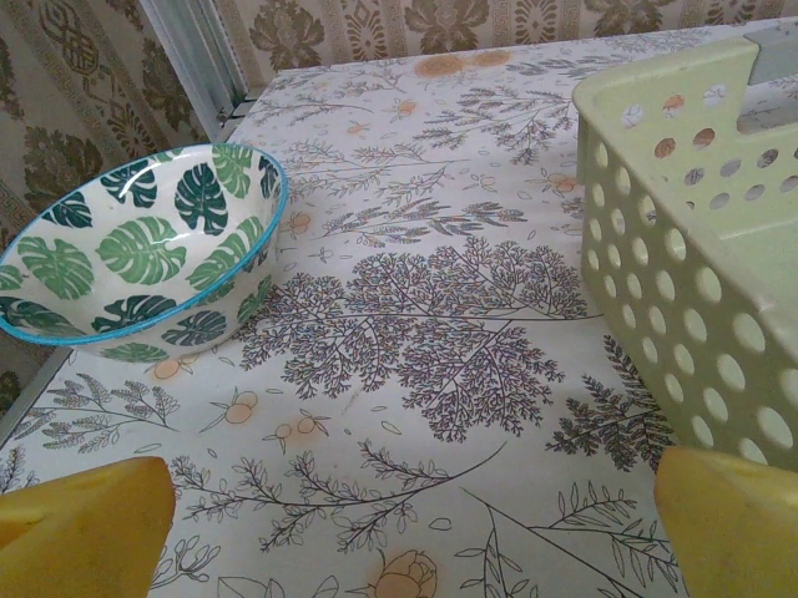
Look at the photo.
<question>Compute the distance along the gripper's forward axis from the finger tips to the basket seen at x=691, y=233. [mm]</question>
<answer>45 millimetres</answer>
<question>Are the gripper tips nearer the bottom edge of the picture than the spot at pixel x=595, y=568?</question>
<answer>no</answer>
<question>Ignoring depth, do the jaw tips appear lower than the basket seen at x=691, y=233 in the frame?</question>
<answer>yes</answer>
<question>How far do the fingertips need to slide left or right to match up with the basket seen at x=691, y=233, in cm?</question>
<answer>right 6.9 centimetres</answer>
